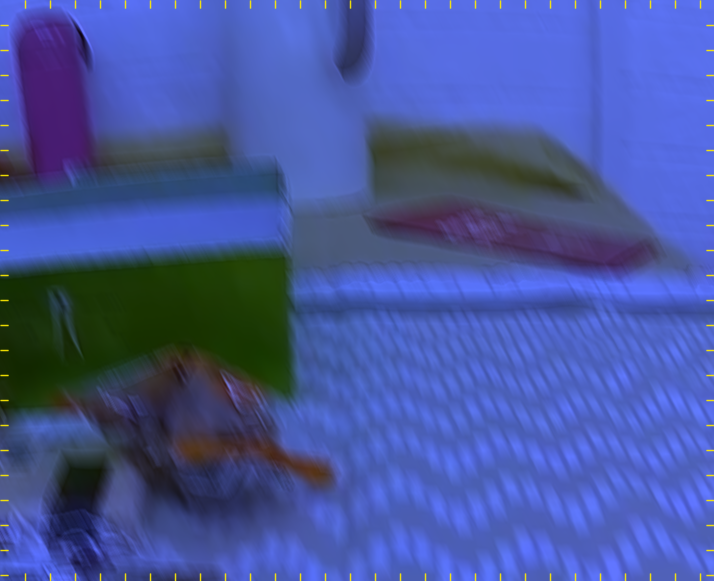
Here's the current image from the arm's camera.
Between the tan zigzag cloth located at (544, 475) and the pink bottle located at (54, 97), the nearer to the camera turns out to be the tan zigzag cloth.
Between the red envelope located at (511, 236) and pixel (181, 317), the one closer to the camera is pixel (181, 317).
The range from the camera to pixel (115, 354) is 13.2 inches.
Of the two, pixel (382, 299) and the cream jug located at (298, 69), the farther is the cream jug located at (298, 69).
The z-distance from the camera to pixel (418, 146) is 32.4 inches.
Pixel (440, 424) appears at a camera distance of 13.0 inches.
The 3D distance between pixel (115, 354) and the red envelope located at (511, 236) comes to 14.5 inches.
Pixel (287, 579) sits 9.2 inches from the camera.
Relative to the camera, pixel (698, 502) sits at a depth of 10.8 inches.
